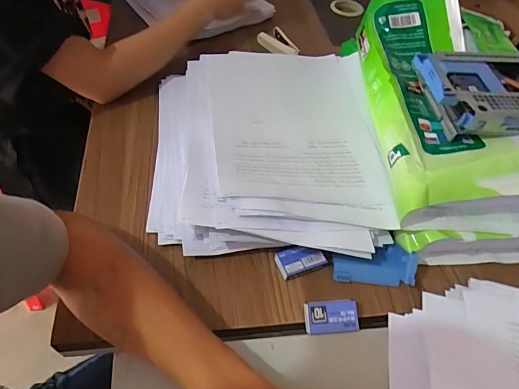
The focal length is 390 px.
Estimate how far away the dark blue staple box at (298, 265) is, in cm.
43.7
